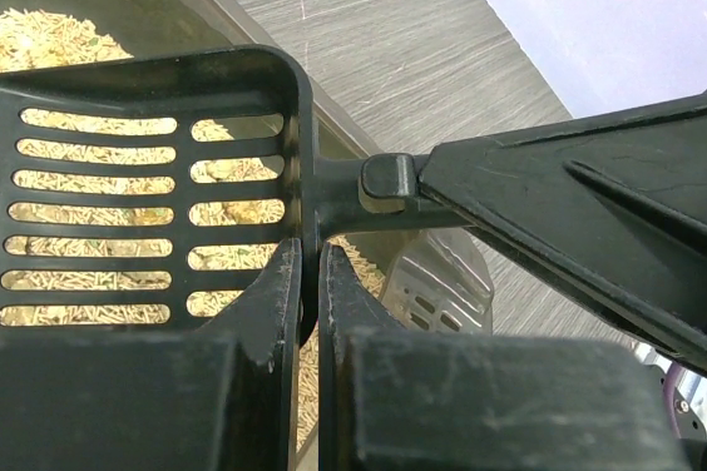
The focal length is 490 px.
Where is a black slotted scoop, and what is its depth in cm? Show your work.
Position in the image: (236, 83)
Endpoints: (124, 62), (134, 305)
Size in pixels = √((134 − 124)² + (305 − 62)²) = 243 px
Real size ≈ 8.1 cm
Distance = focal length × real size ÷ size in pixels = 490 × 8.1 ÷ 243 = 16.3 cm
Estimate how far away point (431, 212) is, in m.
0.139
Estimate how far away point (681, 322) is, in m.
0.102
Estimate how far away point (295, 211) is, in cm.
14.8
